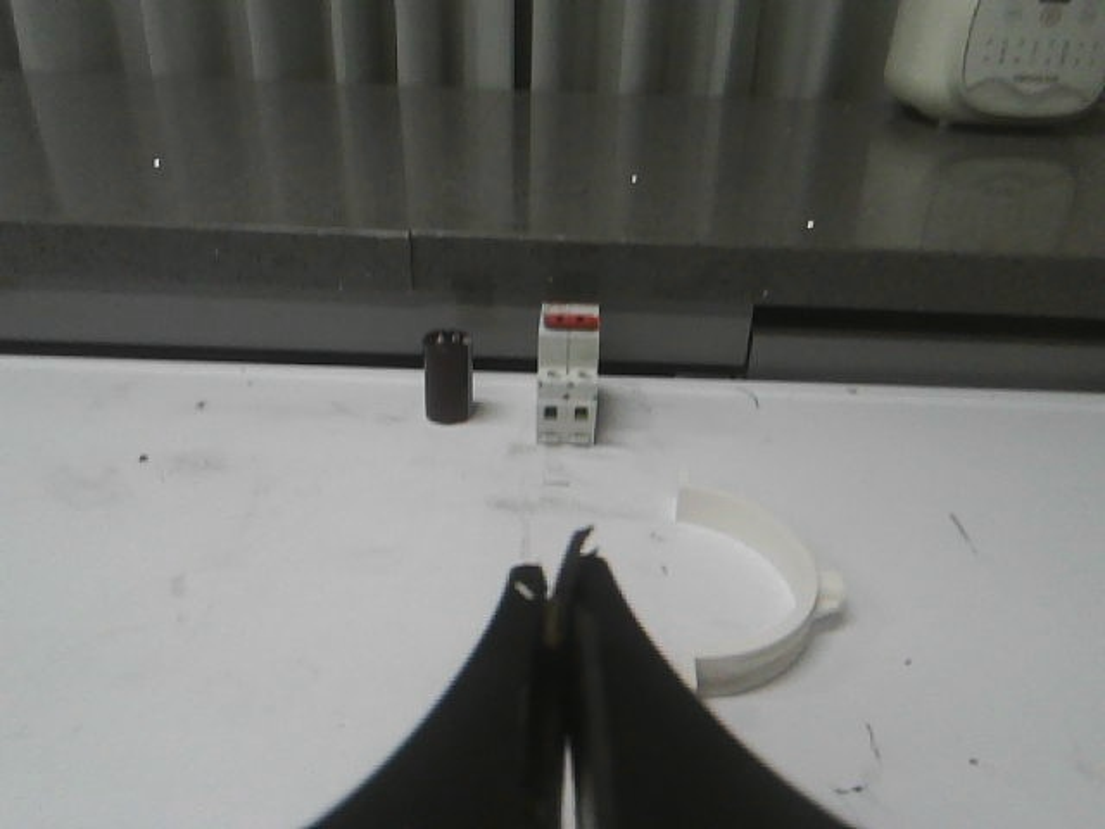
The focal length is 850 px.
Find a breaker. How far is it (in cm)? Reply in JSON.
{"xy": [570, 327], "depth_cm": 48.8}
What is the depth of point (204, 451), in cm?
49.2
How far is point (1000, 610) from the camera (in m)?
0.39
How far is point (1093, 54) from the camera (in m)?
0.84
